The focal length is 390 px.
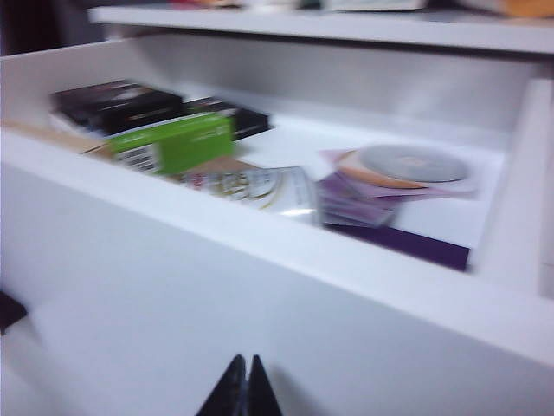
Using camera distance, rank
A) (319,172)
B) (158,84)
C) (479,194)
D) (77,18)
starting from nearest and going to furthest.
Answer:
(479,194)
(319,172)
(158,84)
(77,18)

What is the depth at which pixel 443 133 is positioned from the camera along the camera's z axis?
0.46 m

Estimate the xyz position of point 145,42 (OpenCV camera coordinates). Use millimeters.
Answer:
(-209, -252, 609)

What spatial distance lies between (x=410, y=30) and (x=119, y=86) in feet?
1.15

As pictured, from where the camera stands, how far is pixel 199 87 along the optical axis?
622 millimetres

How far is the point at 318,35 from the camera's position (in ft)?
1.35

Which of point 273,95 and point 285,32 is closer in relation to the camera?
point 285,32

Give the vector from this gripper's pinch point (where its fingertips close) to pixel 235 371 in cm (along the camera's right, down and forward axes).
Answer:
(-0.1, -0.1, -0.9)

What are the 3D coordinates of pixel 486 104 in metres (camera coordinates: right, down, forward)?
(0.216, -0.108, 0.420)

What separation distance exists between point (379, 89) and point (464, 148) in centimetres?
12.0

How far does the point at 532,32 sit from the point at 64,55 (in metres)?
0.53

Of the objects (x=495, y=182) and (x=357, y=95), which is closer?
(x=495, y=182)

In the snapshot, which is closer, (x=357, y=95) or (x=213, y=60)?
(x=357, y=95)

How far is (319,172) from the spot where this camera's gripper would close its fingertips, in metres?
0.35

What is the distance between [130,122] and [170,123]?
40 mm

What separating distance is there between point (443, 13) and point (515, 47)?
0.15 meters

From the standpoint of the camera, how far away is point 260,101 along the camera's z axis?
0.57 metres

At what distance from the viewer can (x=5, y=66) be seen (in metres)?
0.46

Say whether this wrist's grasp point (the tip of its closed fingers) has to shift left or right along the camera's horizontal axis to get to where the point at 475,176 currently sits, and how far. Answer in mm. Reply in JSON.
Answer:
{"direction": "right", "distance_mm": 210}

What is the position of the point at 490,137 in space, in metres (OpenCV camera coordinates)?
(0.227, -0.076, 0.432)

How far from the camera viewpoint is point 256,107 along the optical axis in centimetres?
58.1

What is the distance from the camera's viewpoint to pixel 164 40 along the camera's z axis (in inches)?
24.16

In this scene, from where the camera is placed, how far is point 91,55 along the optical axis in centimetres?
54.5

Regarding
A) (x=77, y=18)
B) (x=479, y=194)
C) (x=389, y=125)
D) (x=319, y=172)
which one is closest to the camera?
(x=479, y=194)

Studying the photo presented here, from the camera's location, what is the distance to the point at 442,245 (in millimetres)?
307

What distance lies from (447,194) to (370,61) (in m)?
0.19
